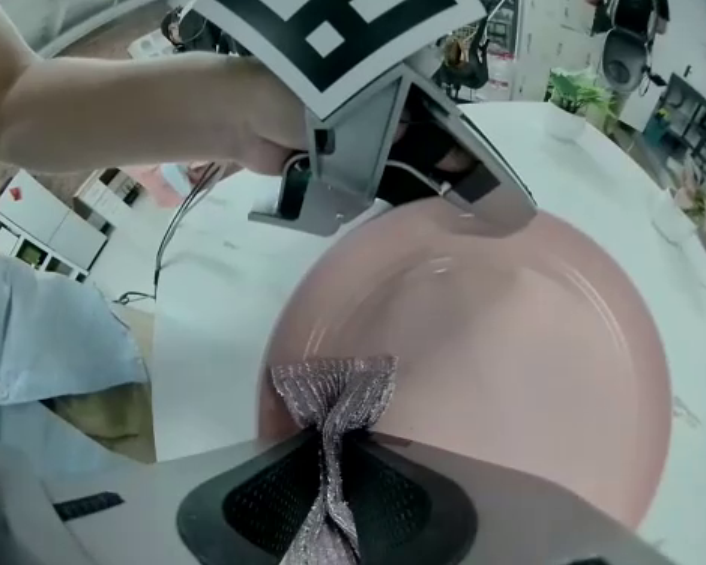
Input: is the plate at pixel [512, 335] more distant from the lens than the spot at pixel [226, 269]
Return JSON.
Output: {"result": false}
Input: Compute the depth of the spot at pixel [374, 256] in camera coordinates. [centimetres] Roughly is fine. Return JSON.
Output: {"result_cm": 14}
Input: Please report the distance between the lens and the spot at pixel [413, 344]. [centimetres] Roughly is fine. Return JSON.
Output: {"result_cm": 13}
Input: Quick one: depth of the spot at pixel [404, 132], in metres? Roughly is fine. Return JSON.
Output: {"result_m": 0.09}
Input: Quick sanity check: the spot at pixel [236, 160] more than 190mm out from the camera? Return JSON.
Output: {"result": false}
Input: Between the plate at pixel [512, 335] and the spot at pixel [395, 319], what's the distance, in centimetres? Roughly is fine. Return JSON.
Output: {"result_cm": 8}
